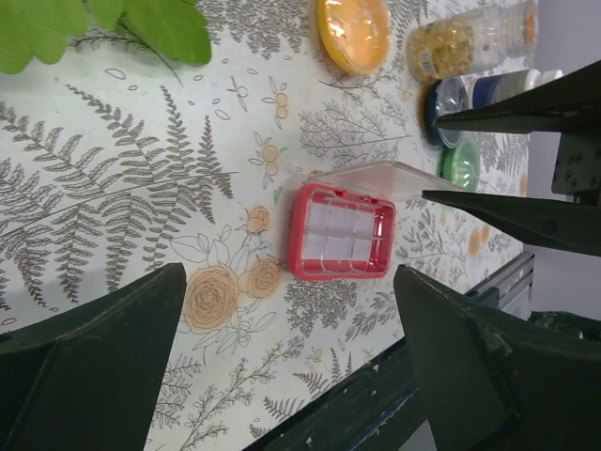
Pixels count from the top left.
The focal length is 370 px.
The surface at (260,168) appears at a camera distance of 23.5 centimetres.
The distance from the camera to the surface at (189,435) is 21.8 centimetres.
A string stretched from the surface at (260,168) to the surface at (523,66) would measure 54.6 centimetres.
The camera is separated from the surface at (53,375) by 6.8 centimetres.
